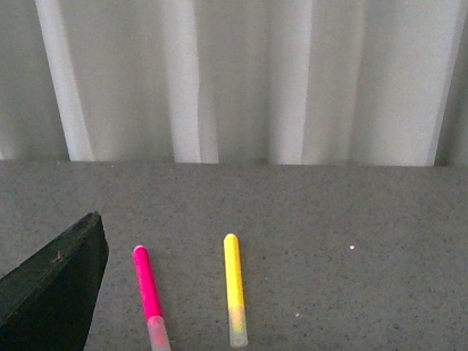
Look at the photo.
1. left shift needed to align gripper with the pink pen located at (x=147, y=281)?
yes
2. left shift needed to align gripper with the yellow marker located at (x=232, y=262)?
yes
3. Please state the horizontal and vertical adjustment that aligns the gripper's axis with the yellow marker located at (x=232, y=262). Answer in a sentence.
The sideways and vertical offset from the gripper's axis to the yellow marker located at (x=232, y=262) is 2.4 centimetres to the left and 28.0 centimetres down.
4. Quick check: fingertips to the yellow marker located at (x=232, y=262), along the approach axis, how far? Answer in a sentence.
The fingertips would draw level with the yellow marker located at (x=232, y=262) after a forward move of 25.3 centimetres.
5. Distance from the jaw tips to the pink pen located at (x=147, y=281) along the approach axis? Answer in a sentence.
Depth-wise, along the approach, the pink pen located at (x=147, y=281) lies in front of the fingers by 23.1 centimetres.
